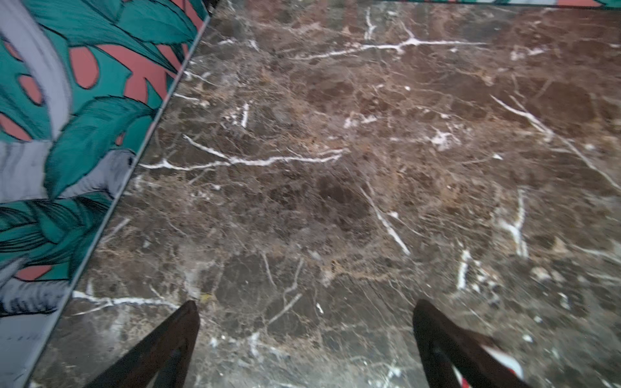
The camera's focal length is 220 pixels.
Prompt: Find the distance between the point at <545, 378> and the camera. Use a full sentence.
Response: Measured from the camera, the point at <545, 378> is 7.5 inches away.

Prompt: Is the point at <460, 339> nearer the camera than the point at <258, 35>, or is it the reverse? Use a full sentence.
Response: Between the point at <460, 339> and the point at <258, 35>, the lens is nearest to the point at <460, 339>.

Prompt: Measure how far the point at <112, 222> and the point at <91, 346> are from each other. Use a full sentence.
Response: The point at <112, 222> and the point at <91, 346> are 5.2 inches apart.

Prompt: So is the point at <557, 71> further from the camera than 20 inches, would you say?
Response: nope

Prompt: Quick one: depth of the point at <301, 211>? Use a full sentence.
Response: From the viewpoint of this photo, the point at <301, 211> is 10.4 inches away.

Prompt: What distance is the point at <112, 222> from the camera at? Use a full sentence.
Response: Along the camera's viewing axis, the point at <112, 222> is 11.3 inches out.

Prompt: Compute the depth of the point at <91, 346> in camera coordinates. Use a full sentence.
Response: Measured from the camera, the point at <91, 346> is 9.4 inches away.

